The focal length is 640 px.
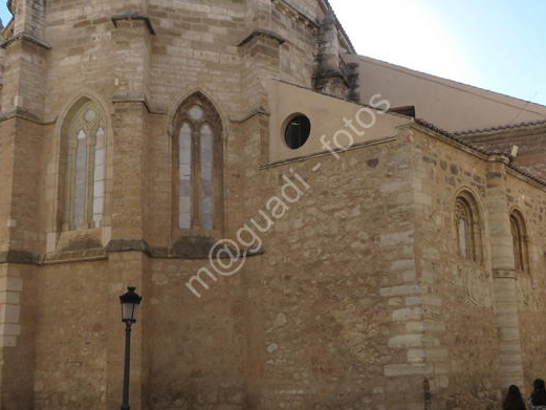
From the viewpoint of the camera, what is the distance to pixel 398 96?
838 inches

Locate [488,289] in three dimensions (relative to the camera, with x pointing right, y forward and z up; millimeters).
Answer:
(5050, 14895, -1985)

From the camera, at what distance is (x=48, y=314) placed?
15.5 metres

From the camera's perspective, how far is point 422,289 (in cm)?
1272

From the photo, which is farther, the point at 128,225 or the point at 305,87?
the point at 305,87

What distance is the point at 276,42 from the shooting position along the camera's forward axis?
16793 mm

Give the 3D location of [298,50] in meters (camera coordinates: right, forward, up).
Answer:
(0.74, 18.81, 4.52)

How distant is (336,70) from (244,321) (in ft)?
26.3

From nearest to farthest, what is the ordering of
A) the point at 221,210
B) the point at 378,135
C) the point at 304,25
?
the point at 378,135, the point at 221,210, the point at 304,25

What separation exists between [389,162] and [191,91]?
579 cm

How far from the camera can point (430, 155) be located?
13858 millimetres

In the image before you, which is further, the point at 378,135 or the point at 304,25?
the point at 304,25

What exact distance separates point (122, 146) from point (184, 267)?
10.6 ft

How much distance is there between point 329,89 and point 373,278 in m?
7.61

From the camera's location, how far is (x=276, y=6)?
18181 mm

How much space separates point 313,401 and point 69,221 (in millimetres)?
7450

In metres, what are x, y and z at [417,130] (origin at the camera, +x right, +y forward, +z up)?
(3.07, 13.56, 1.58)

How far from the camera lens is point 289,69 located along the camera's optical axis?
1817 cm

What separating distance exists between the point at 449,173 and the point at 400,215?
199cm

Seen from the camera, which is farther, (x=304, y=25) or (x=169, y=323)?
(x=304, y=25)

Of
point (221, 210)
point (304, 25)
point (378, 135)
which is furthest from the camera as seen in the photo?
point (304, 25)

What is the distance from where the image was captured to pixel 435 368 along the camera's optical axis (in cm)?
1247

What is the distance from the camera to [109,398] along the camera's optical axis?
13.6 meters
